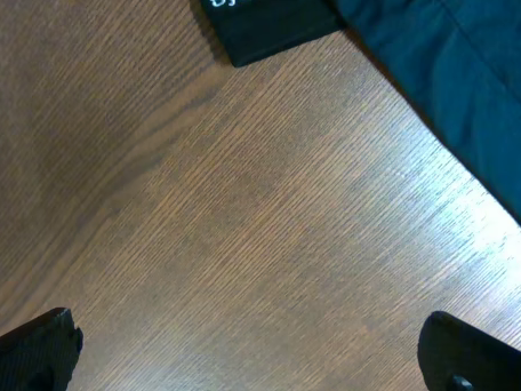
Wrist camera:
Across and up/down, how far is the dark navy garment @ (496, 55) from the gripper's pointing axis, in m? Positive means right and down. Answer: [+0.143, -0.055]
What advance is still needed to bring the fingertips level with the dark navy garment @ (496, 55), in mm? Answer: 155
